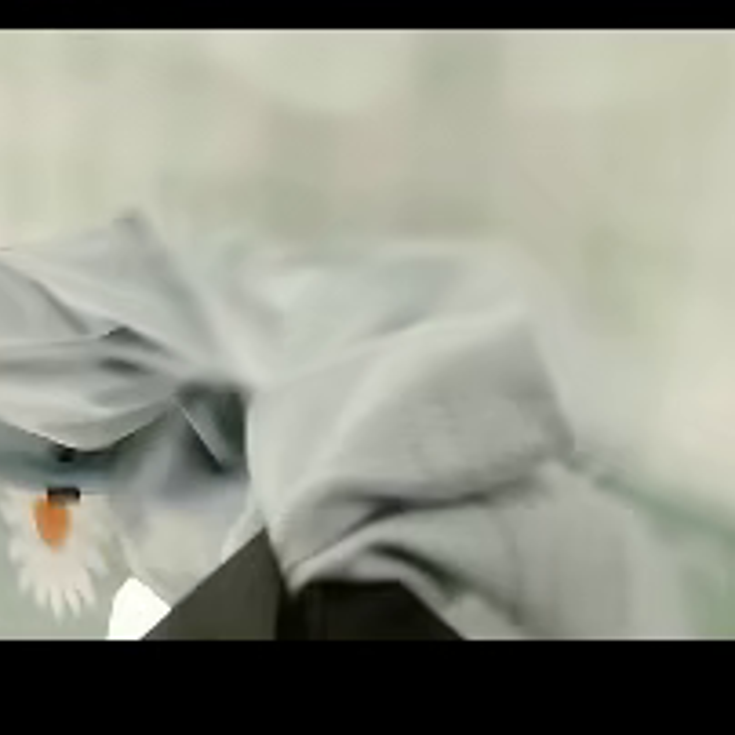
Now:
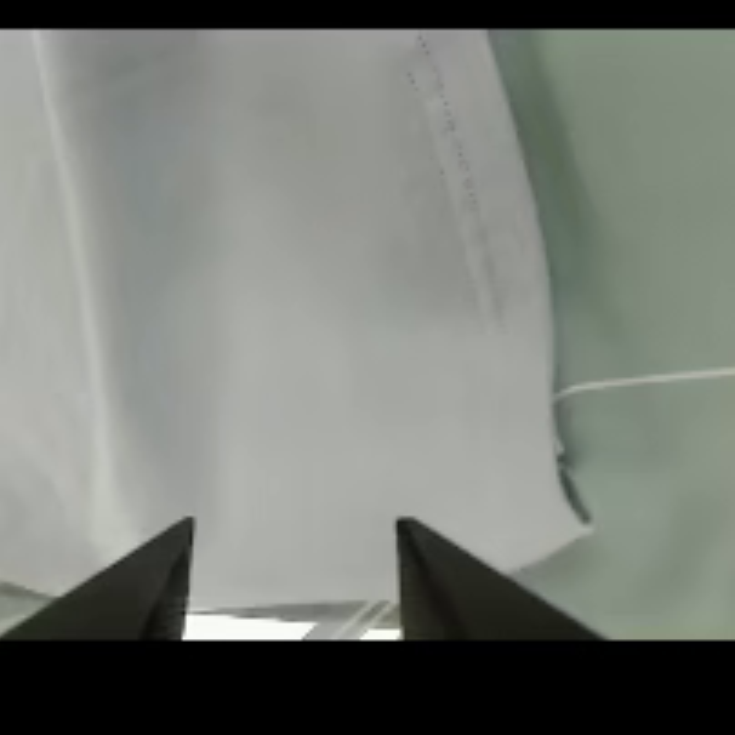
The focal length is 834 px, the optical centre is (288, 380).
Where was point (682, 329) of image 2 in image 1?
out of view
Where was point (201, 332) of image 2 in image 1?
out of view
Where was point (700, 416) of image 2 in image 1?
out of view
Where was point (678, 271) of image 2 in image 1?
out of view
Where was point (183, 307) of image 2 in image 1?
out of view
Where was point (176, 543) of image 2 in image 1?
on the gripper
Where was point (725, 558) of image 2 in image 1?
out of view
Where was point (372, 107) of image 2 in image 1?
out of view
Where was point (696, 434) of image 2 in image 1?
out of view
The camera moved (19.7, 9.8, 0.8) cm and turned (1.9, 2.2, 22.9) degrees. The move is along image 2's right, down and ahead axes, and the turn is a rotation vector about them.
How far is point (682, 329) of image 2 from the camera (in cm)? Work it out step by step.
Match in image 1: out of view, so can't triangulate
Depth by eye: about 20.0 cm
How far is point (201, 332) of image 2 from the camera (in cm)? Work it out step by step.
Match in image 1: out of view, so can't triangulate
Depth by eye: about 28.6 cm
